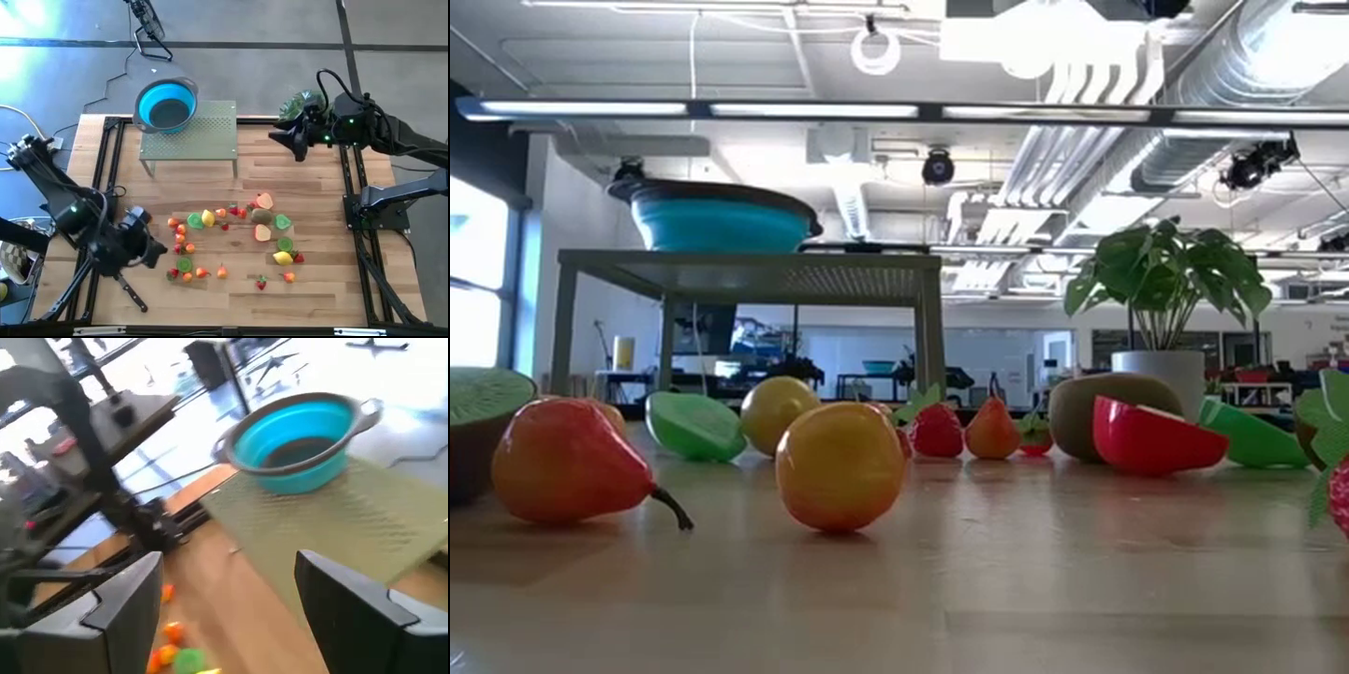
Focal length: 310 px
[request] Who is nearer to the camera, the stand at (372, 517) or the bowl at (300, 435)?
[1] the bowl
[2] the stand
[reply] 2
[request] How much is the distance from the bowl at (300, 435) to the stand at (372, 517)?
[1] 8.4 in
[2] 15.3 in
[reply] 1
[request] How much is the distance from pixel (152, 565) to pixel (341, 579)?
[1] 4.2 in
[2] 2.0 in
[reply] 2
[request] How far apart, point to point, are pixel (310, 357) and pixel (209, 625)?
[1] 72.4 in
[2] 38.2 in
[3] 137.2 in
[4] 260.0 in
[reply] 3
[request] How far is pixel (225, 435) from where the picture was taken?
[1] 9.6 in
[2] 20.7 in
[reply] 2
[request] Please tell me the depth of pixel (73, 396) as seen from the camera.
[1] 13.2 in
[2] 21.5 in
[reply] 2
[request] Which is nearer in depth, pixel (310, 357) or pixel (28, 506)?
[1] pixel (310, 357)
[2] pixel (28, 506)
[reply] 2
